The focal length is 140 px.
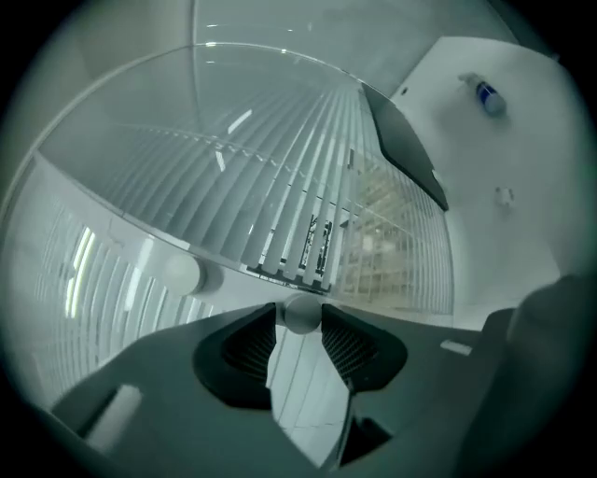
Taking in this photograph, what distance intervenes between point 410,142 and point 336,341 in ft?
1.676

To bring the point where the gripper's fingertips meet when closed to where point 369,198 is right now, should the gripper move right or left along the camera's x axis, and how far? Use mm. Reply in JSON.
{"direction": "right", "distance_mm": 105}

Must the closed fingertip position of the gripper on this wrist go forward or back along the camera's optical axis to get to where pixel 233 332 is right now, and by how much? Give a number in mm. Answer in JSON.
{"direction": "back", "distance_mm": 58}

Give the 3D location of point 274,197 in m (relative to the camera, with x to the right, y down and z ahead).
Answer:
(-0.028, -0.046, 0.158)

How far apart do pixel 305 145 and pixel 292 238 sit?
0.162 m

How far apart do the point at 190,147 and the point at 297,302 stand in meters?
0.231

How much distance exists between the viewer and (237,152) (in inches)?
6.48

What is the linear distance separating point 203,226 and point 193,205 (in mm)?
28

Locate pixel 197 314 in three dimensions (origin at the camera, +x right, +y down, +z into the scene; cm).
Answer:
(-9.5, 7.2, 10.6)

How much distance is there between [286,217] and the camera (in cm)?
15.5

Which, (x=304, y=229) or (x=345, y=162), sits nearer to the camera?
(x=304, y=229)

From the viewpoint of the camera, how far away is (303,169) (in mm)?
185

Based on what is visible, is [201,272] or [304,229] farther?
[304,229]

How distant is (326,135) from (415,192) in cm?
22.1

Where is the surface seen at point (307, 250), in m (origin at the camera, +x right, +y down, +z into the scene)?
(0.009, 0.015, 0.150)

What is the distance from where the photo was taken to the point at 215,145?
15.9cm

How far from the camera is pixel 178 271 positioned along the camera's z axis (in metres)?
0.081

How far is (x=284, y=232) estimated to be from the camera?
0.148 metres

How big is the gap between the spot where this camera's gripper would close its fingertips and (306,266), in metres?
0.041

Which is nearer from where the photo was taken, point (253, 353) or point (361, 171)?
point (253, 353)

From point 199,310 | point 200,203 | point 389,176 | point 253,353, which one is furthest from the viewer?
point 389,176

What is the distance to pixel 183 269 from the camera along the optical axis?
82 mm

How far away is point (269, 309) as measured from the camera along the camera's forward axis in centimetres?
8.4

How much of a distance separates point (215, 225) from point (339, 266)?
0.462 feet

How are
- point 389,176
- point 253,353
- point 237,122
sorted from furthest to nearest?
point 389,176, point 237,122, point 253,353

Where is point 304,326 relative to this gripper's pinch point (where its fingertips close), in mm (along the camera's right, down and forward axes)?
(-4, 13, -15)

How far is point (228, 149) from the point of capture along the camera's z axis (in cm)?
16.2
